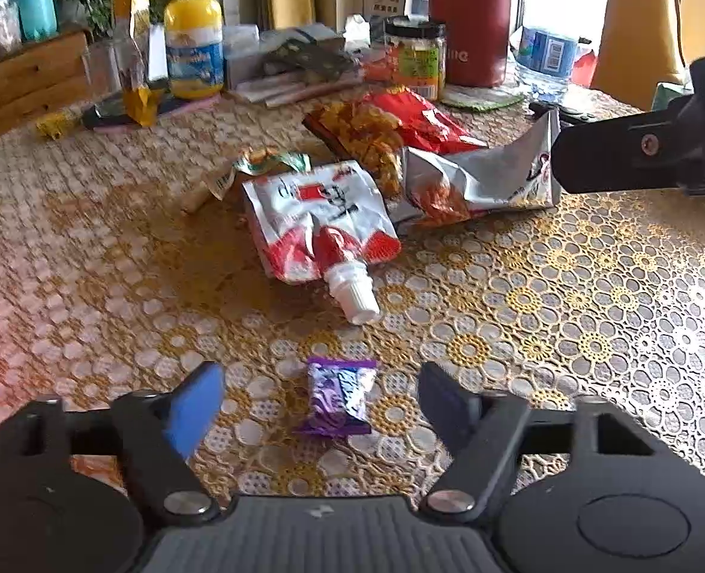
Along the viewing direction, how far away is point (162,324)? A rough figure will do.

8 inches

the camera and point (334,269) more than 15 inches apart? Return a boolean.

false

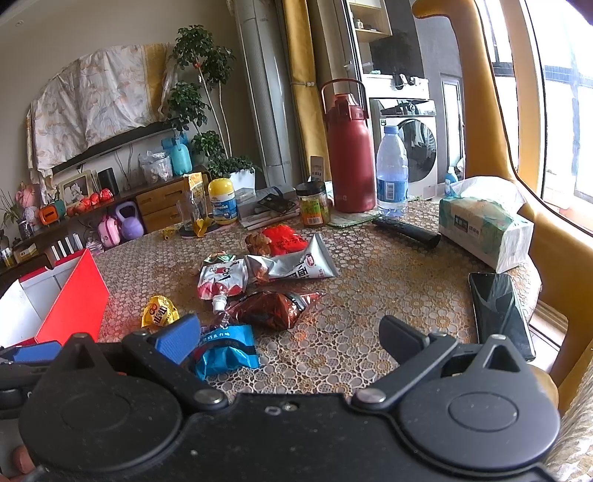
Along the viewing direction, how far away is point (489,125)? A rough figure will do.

22 inches

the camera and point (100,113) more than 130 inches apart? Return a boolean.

false

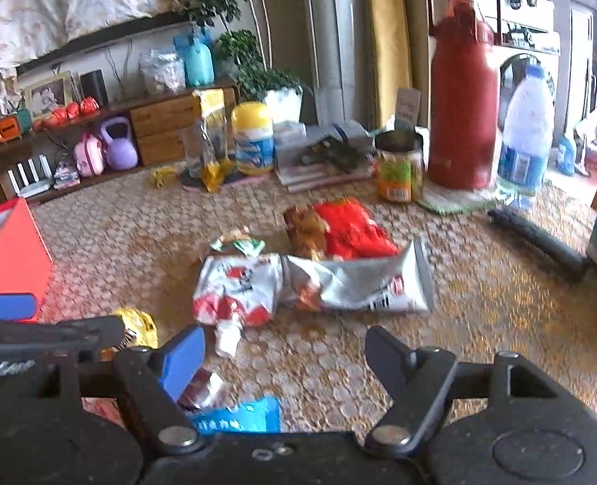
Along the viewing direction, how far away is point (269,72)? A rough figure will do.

62 inches

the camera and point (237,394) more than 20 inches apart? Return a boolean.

false

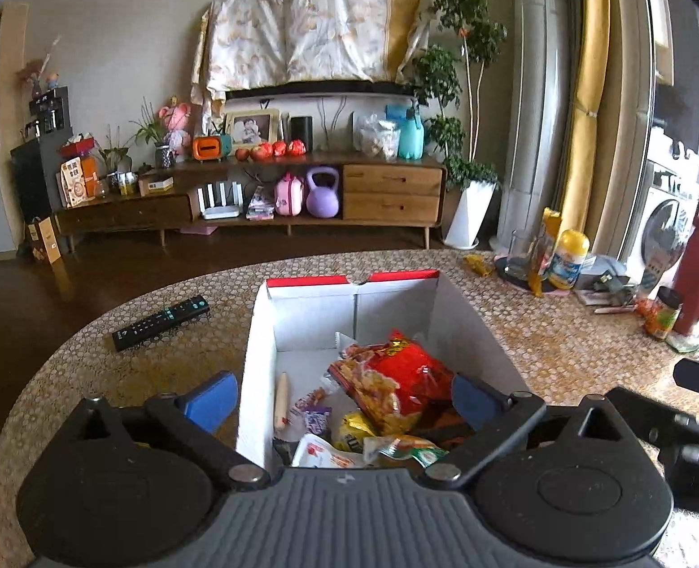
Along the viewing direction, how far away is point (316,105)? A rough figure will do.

67 inches

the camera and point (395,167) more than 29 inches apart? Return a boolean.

true

